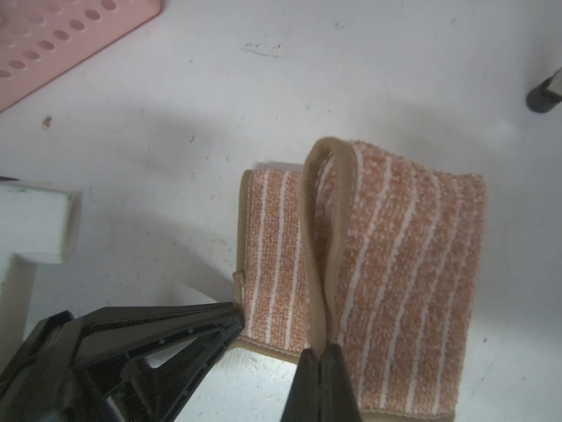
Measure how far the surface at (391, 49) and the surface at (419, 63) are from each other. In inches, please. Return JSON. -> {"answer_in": 0.8}
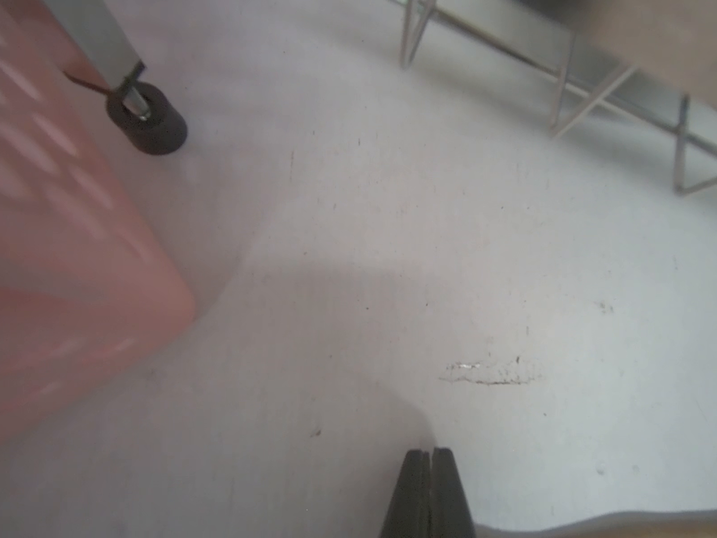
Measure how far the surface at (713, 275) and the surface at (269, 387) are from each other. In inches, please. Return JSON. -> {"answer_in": 7.7}
